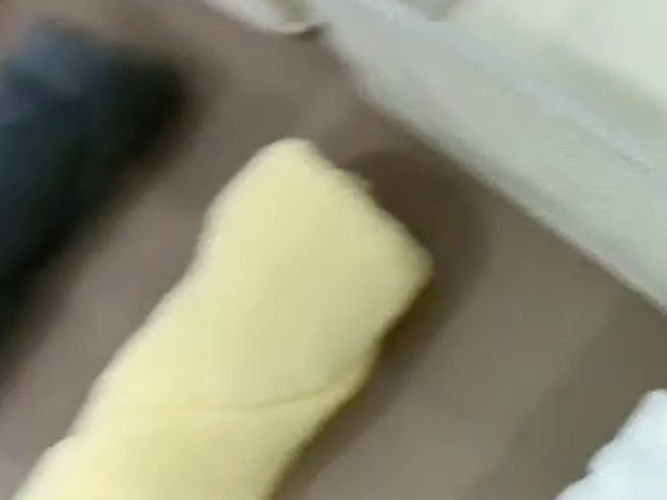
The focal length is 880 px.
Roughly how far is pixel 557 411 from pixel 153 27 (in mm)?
287

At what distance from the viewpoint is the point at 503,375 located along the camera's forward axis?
0.34 metres

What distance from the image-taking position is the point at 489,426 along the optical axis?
342mm

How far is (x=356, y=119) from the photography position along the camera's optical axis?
0.40m

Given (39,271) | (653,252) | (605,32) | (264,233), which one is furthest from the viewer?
(39,271)

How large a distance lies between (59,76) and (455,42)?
0.20 meters

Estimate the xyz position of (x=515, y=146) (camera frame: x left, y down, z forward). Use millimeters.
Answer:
(-60, -36, 290)

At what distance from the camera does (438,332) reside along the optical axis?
359 millimetres

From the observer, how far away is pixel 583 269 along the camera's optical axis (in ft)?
1.13

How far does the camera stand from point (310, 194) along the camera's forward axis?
0.32 m

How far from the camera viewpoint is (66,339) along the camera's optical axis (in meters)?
0.42

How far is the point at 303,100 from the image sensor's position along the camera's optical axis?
410 mm

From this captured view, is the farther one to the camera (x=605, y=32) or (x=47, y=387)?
(x=47, y=387)

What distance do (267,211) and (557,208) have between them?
0.11 metres

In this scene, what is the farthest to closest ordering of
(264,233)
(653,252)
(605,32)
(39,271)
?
(39,271) > (605,32) > (264,233) > (653,252)

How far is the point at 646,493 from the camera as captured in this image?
0.25 metres

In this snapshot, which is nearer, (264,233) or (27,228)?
(264,233)

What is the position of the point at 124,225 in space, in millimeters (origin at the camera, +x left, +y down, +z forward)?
(104, -14, 428)

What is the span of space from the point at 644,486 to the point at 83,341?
0.916 feet

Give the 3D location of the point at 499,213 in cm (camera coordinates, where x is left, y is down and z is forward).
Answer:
(-6.9, -1.6, 36.3)

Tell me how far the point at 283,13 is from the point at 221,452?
0.21 m

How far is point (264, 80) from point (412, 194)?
0.10m

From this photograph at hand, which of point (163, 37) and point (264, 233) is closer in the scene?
point (264, 233)
